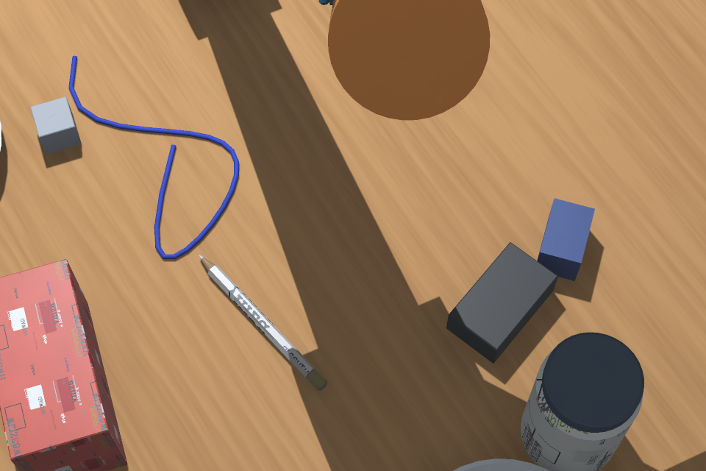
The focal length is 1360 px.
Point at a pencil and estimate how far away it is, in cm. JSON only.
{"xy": [265, 325], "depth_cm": 93.2}
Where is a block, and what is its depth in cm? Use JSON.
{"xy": [565, 238], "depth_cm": 93.3}
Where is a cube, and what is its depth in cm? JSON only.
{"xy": [55, 125], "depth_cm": 97.7}
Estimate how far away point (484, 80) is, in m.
1.02
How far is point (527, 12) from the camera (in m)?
1.05
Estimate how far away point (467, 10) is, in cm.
52.2
